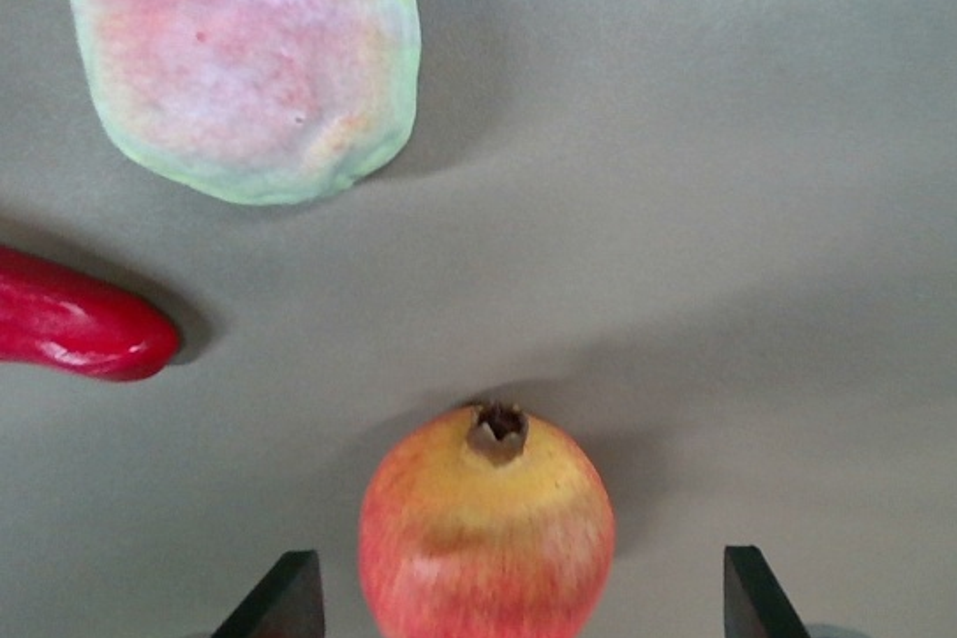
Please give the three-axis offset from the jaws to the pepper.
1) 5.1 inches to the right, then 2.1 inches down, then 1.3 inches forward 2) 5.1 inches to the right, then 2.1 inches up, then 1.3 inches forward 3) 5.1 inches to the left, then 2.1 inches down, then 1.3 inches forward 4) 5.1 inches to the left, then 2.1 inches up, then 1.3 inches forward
4
